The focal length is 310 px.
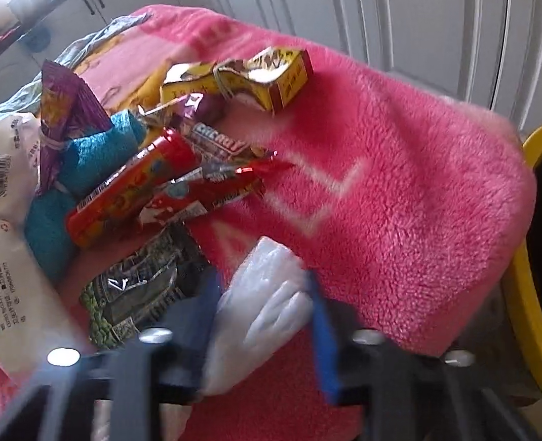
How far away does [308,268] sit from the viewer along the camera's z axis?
0.140 m

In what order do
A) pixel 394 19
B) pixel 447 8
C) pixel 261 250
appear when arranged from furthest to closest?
pixel 394 19 → pixel 447 8 → pixel 261 250

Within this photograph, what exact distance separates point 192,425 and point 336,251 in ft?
0.339

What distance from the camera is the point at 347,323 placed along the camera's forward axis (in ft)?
0.296

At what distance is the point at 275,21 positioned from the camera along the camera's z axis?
98.8cm

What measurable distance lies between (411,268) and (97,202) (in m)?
0.169

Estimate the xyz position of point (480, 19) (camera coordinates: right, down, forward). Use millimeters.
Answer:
(439, -402, 428)

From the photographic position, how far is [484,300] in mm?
119

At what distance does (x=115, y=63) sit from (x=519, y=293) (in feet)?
1.707

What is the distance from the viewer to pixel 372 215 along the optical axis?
14.1 centimetres

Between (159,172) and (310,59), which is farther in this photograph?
(310,59)

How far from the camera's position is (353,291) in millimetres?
129

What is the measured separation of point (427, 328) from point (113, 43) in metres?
0.595

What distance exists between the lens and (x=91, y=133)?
0.177m

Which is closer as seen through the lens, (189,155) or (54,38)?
(189,155)

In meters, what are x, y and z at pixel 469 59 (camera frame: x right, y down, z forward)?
(0.458, -0.356, 0.529)

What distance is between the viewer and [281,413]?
10.9cm

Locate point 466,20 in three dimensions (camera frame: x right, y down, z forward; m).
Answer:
(0.422, -0.414, 0.458)

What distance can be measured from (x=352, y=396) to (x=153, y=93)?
0.916 ft

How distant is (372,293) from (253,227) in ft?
0.227

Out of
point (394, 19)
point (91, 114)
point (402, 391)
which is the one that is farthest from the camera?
point (394, 19)

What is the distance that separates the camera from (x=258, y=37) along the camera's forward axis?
10.85 inches

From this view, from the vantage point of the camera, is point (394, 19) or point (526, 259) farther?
point (394, 19)
